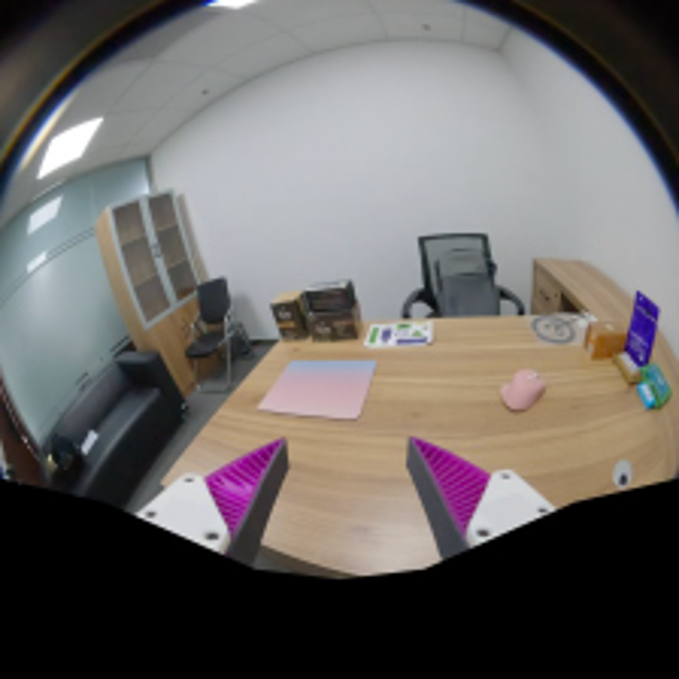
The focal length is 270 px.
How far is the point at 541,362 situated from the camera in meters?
0.510

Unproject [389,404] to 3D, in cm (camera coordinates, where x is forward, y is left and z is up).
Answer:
(54.0, -10.4, -13.8)

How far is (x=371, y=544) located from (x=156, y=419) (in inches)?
70.92

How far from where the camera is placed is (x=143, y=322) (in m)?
1.685

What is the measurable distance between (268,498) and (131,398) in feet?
6.820

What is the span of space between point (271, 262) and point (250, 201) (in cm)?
57.1

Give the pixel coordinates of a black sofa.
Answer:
(116,410)

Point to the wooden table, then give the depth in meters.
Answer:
[395, 425], 0.485 meters

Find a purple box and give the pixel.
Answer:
(641, 322)

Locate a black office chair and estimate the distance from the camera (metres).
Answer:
[462,277], 1.234 metres

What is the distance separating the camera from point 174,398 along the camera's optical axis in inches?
64.20

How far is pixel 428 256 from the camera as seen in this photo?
1.387 metres

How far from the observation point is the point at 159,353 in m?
1.531

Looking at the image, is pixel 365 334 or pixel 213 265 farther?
pixel 213 265

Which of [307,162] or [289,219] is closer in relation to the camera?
[307,162]

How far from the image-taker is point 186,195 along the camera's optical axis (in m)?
2.000

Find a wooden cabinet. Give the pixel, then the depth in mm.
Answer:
(153, 268), 1771 mm

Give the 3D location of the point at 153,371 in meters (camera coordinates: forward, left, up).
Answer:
(1.472, 1.279, -0.222)

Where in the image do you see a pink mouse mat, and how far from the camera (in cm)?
(319, 389), 63.4 cm

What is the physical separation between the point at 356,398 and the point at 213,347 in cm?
180.2

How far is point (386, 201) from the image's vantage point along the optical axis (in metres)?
1.652

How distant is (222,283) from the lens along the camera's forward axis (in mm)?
2092
